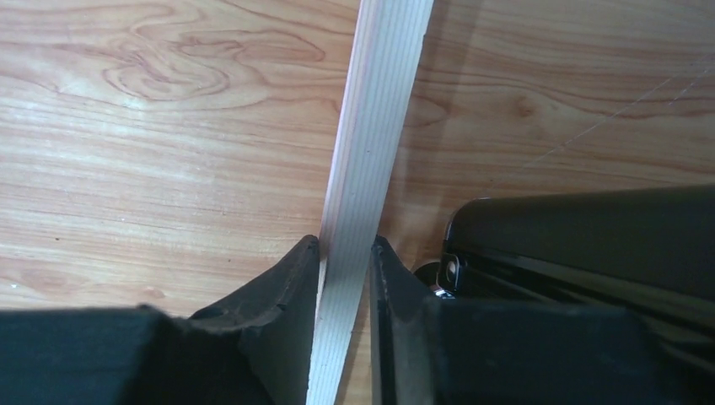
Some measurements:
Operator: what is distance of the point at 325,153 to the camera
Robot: Looks like 14.8 centimeters.
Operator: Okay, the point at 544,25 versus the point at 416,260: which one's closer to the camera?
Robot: Looks like the point at 544,25.
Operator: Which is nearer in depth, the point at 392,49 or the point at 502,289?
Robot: The point at 502,289, by the look of it.
